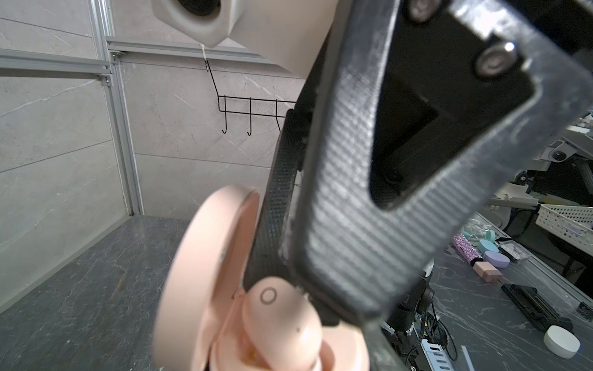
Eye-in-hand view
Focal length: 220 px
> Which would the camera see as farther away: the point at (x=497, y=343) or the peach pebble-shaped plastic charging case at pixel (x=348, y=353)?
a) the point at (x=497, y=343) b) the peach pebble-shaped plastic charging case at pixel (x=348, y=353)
a
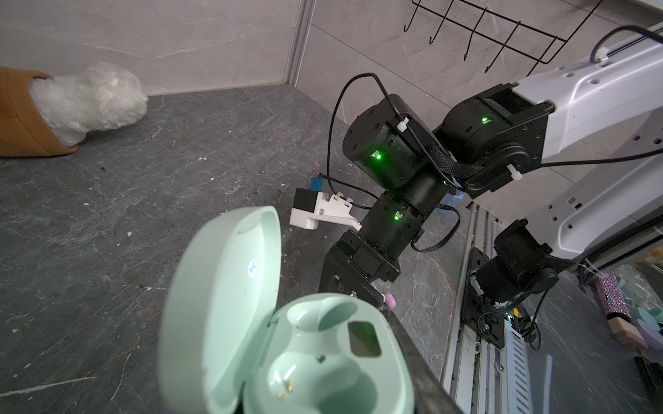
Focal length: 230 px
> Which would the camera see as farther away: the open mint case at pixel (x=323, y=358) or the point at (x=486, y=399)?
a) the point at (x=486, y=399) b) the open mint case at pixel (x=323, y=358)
a
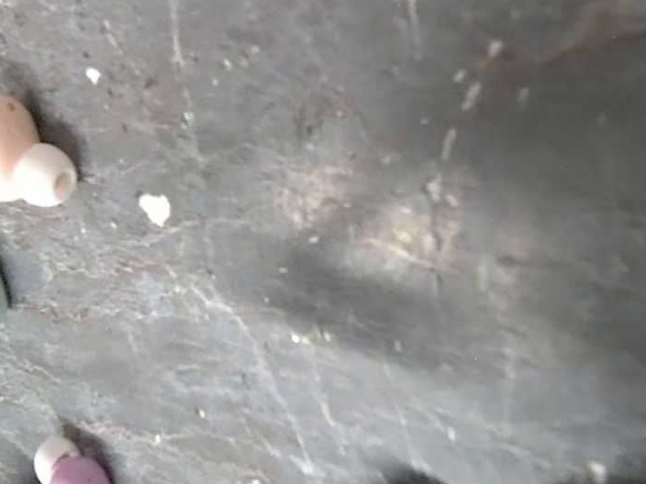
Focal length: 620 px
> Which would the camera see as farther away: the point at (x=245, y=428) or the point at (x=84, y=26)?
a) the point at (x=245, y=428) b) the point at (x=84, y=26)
a
